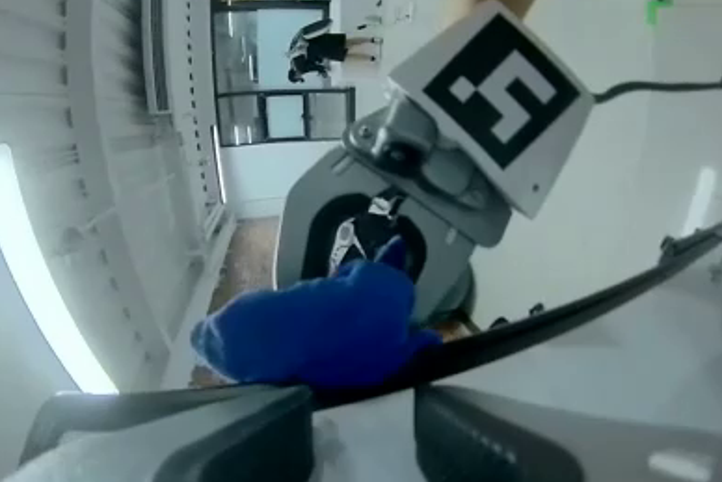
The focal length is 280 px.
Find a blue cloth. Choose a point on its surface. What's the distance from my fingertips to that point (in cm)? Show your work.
Where the fingertips would meet: at (368, 380), depth ≈ 11.0 cm
Blue cloth: at (341, 330), depth ≈ 11.3 cm
Forward = object depth - fingertip depth = 11.3 - 11.0 = 0.3 cm
Right of the fingertips ≈ -1.1 cm
Down from the fingertips ≈ -2.1 cm
Straight-line distance = √(forward² + right² + down²) = √(0.3² + (-1.1)² + (-2.1)²) = 2.4 cm
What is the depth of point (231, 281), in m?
3.368
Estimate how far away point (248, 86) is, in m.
4.262
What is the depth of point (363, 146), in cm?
13.9
